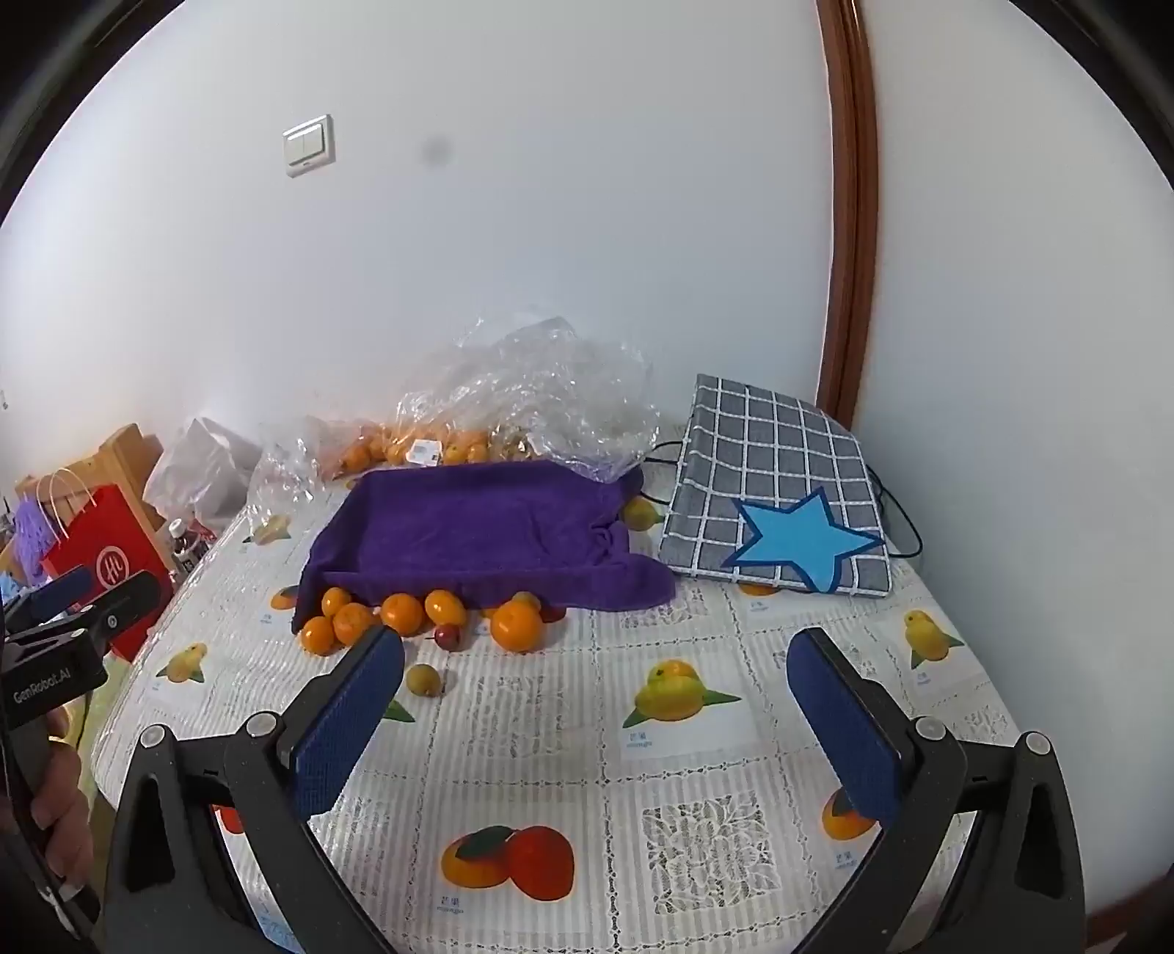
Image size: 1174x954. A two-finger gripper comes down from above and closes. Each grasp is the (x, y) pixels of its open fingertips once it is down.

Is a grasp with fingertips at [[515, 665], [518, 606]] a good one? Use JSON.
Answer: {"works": true}

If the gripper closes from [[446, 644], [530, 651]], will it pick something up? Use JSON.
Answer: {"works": false, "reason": "slips"}

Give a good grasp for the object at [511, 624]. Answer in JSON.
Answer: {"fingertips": [[476, 631], [561, 638]]}

